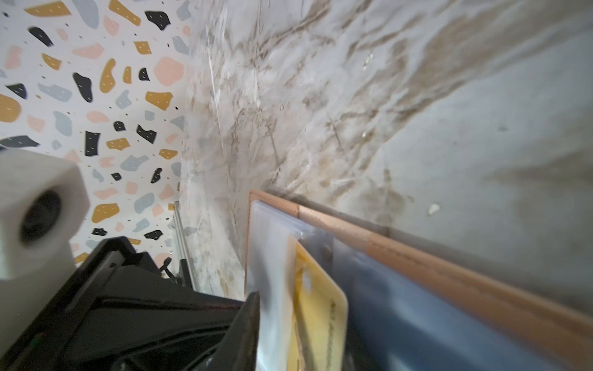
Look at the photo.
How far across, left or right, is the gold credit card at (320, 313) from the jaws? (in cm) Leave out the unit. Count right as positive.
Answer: +1.1
